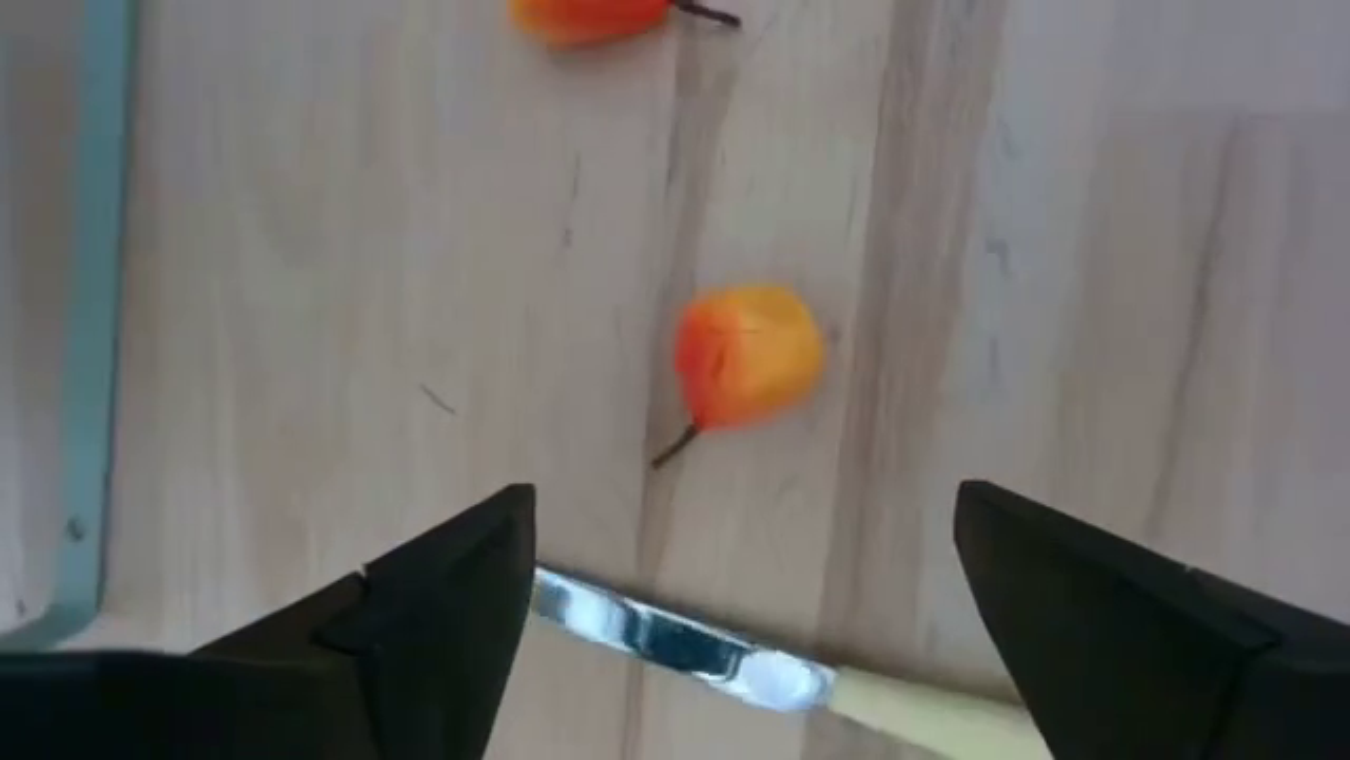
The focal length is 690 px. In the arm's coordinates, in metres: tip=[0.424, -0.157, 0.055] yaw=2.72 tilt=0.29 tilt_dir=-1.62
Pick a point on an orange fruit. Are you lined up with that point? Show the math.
Orange fruit: at (743, 355)
Spot straight below the gripper: (749, 452)
Offset right in the picture ≈ -0.001 m
Offset up in the picture ≈ 0.022 m
Picture right, in the arm's axes = (cos(yaw), sin(yaw)) = (cos(2.72), sin(2.72)) = (-0.912, 0.409)
Picture up, in the arm's axes = (-sin(yaw), cos(yaw)) = (-0.409, -0.912)
Move = offset right · picture right + offset up · picture up = -0.001 · (-0.912, 0.409) + 0.022 · (-0.409, -0.912) = (-0.008, -0.020) m
Goal = tip + move = (0.424, -0.157) + (-0.008, -0.020) = (0.416, -0.177) m
Length of the move = √((-0.008)² + (-0.020)²) = 0.022 m
Lined up (within 0.02 m)? 0.022 ≥ 0.02, so no
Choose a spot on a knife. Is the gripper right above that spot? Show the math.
Knife: at (676, 634)
Spot straight below the gripper: (749, 452)
Offset right in the picture ≈ -0.018 m
Offset up in the picture ≈ -0.044 m
Picture right, in the arm's axes = (cos(yaw), sin(yaw)) = (cos(2.72), sin(2.72)) = (-0.912, 0.409)
Picture up, in the arm's axes = (-sin(yaw), cos(yaw)) = (-0.409, -0.912)
Move = offset right · picture right + offset up · picture up = -0.018 · (-0.912, 0.409) + (-0.044) · (-0.409, -0.912) = (0.034, 0.033) m
Goal = tip + move = (0.424, -0.157) + (0.034, 0.033) = (0.458, -0.124) m
Length of the move = √(0.034² + 0.033²) = 0.047 m
Lined up (within 0.02 m)? 0.047 ≥ 0.02, so no
